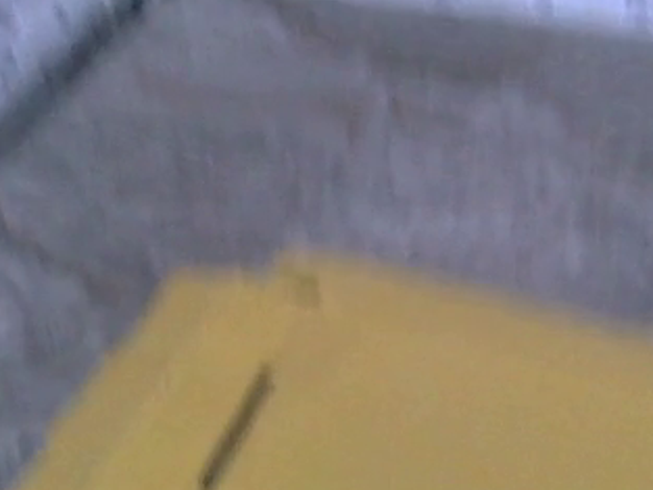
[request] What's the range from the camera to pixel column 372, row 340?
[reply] 320 mm
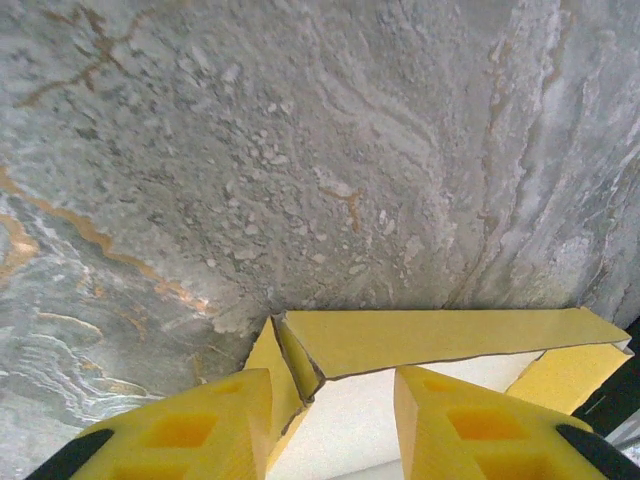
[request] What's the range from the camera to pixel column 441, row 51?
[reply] 94 mm
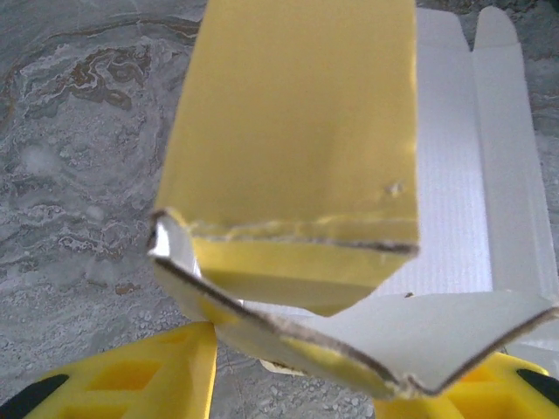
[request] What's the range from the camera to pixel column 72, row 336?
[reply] 161 mm
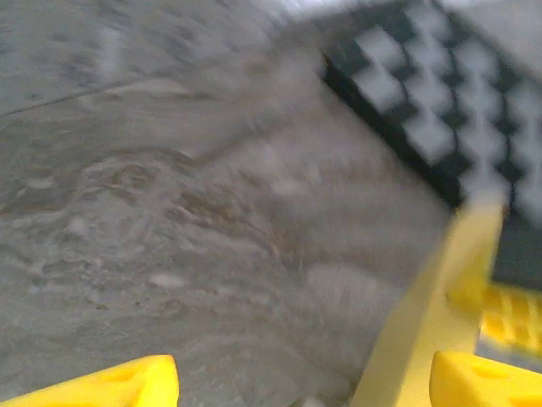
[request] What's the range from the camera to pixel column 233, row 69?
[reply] 525 mm
